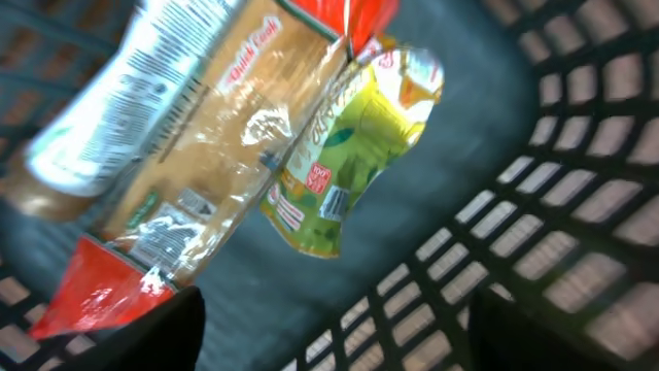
**After the wrist spins the camera half a turn around its viewing axis, where would the smaller green packet at (350,145) be relative to the long packet at (197,155): right or left?**
Left.

**For someone standing across from the camera and looking straight back at it, is the long packet at (197,155) to the right or left of the smaller green packet at (350,145)?**
Right.

